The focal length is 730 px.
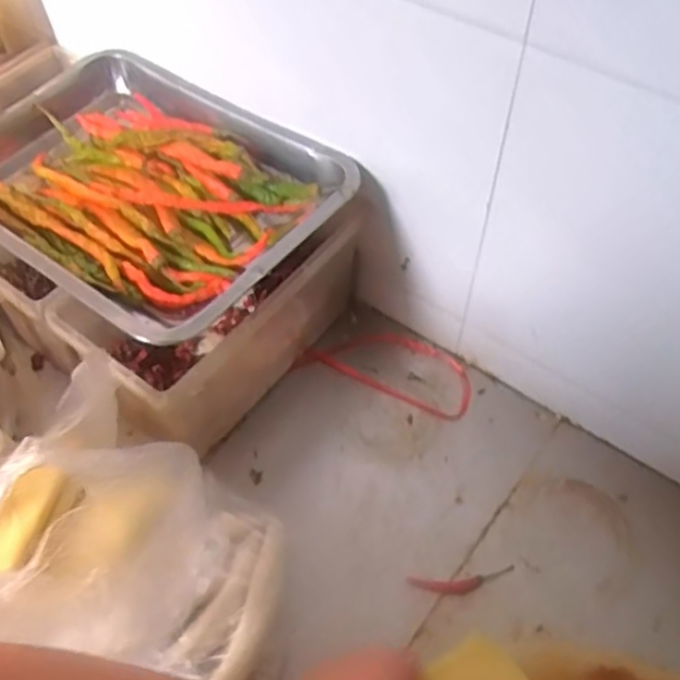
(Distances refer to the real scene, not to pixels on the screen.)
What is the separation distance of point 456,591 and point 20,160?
0.58 meters

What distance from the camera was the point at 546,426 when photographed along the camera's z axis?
2.363ft

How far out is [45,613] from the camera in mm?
428

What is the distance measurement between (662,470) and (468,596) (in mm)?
223

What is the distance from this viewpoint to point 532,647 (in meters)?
0.59

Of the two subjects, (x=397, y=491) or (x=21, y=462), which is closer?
(x=21, y=462)

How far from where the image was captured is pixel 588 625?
594 millimetres

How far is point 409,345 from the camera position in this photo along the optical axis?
78.0 cm

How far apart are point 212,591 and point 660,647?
0.35 meters

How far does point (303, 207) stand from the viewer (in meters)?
0.65

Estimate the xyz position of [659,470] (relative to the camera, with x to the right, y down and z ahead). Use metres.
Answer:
(0.297, 0.122, 0.693)

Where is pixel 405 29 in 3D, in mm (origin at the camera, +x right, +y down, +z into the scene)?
(106, -510, 1213)

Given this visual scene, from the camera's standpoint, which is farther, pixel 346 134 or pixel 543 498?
pixel 346 134

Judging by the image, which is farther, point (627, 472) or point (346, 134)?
point (346, 134)

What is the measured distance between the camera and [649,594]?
60.5 cm

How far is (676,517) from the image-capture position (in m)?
0.66

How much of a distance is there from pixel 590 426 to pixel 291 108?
0.84m

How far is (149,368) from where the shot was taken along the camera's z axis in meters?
0.71

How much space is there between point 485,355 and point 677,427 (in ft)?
0.60

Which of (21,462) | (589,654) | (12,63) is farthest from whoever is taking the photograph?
(12,63)

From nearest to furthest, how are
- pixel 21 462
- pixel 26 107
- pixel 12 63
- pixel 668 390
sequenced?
pixel 21 462, pixel 668 390, pixel 26 107, pixel 12 63

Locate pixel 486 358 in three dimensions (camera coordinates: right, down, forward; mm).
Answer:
(147, 19, 741)

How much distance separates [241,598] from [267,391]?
0.750 feet
